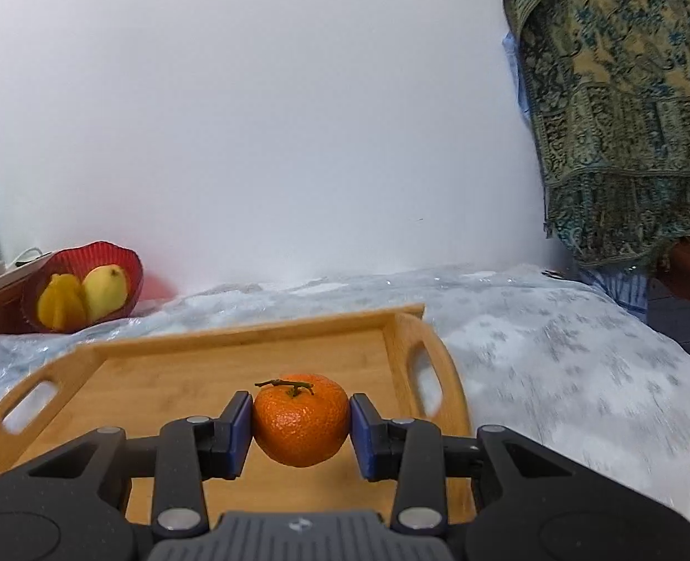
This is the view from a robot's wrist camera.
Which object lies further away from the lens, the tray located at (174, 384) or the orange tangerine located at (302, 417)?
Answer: the tray
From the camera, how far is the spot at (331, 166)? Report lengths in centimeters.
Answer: ~68 cm
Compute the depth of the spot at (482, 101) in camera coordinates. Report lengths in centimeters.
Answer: ~64 cm
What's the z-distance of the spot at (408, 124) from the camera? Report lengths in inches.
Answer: ~26 in
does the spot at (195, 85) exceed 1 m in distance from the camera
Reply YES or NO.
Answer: NO
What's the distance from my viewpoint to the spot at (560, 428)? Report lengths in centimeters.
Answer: ~23 cm
